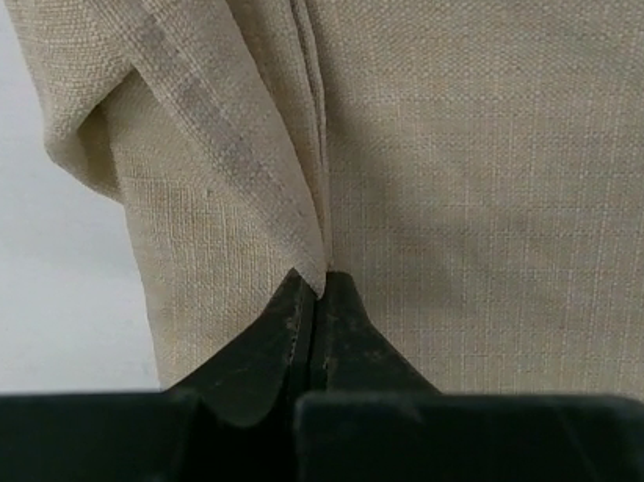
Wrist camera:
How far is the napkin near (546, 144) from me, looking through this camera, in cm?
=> About 14.3 cm
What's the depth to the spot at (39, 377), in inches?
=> About 8.5 in
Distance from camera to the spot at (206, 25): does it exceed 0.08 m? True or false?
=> True
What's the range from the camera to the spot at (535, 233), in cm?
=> About 15.3 cm
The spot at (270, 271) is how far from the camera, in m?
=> About 0.161 m
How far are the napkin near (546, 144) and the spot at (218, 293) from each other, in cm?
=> About 9.3 cm
